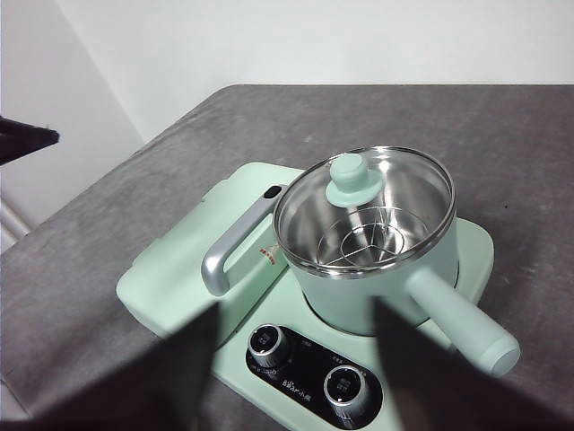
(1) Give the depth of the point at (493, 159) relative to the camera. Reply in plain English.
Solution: Seen from the camera, the point at (493, 159) lies at a depth of 55.1 centimeters.
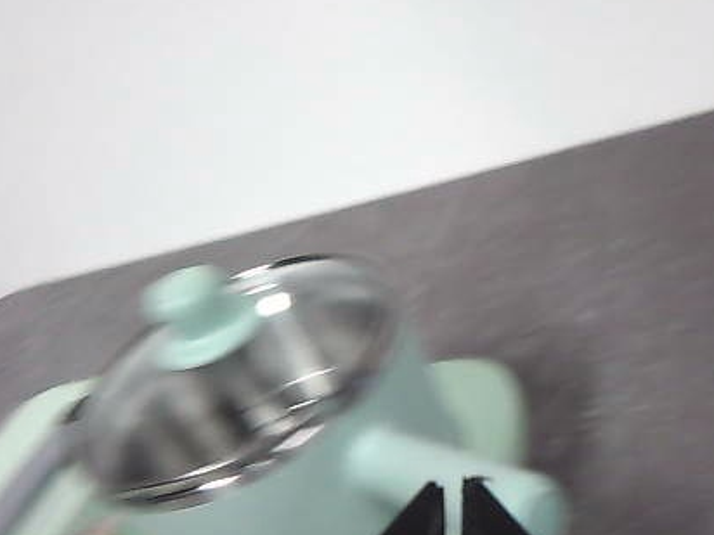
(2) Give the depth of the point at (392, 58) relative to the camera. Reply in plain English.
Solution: Seen from the camera, the point at (392, 58) lies at a depth of 75.7 centimeters.
